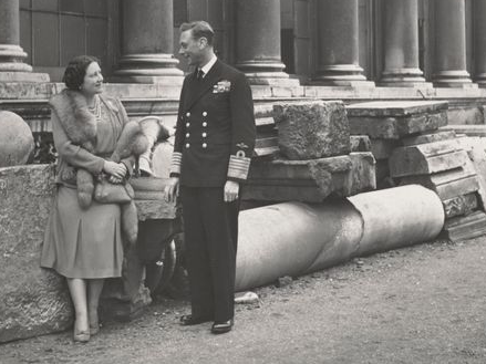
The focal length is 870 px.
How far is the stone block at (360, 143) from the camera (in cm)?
989.8
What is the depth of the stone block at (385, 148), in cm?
1106.2
